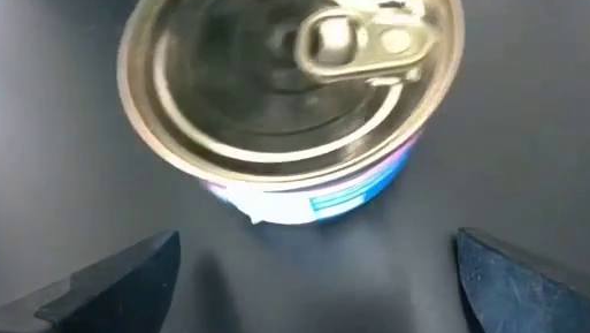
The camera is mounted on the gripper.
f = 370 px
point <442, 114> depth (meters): 0.121
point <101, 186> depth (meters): 0.125
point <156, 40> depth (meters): 0.096
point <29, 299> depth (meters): 0.062
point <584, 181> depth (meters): 0.108
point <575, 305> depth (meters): 0.068
